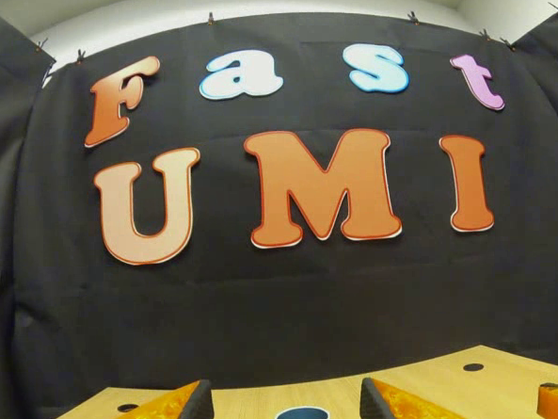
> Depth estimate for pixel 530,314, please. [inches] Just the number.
21.6
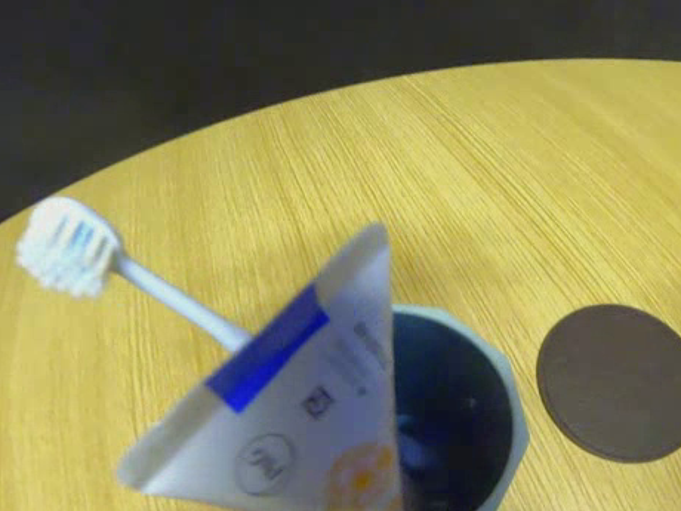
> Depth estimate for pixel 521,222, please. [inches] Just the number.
12.4
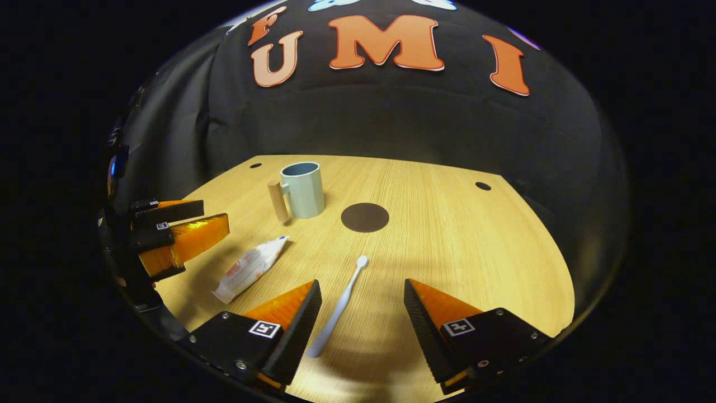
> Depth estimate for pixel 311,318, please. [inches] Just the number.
4.0
